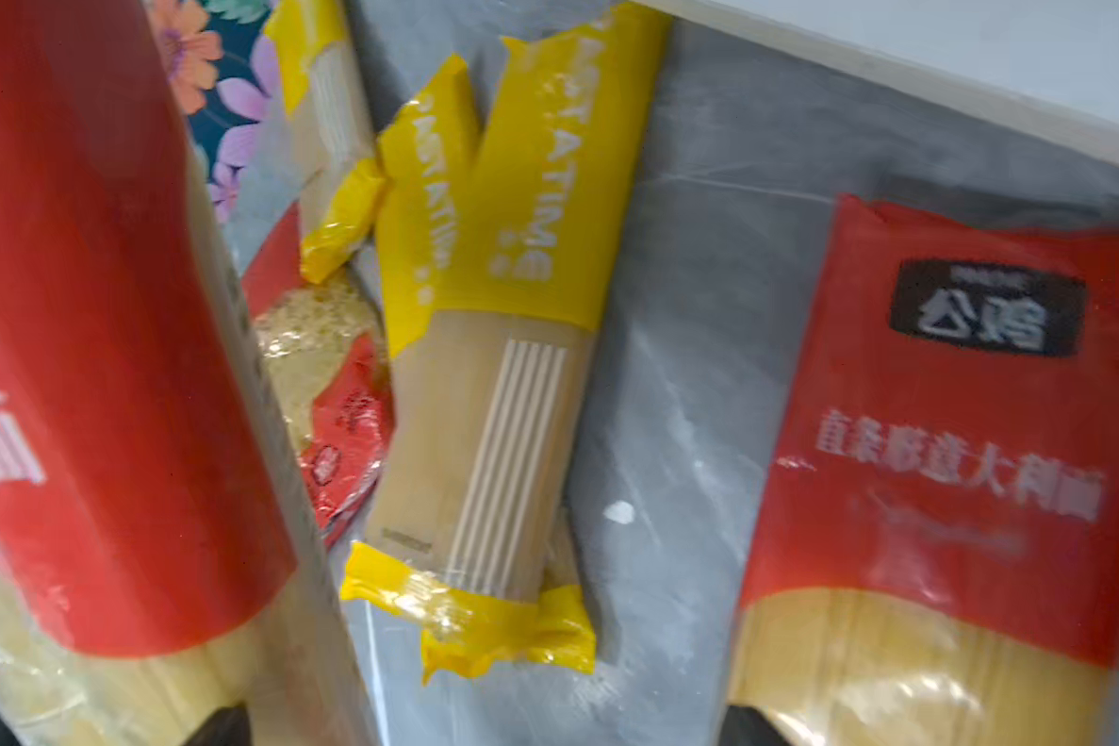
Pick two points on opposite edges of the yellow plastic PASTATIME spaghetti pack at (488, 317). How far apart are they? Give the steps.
Physical span ≈ 28.4 cm
Opposite edges: (434, 669), (531, 43)
Span in pixels = √((531 - 434)² + (669 - 43)²) = 633 px
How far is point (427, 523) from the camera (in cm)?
26.1
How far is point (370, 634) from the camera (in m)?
0.34
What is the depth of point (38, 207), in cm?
6.2
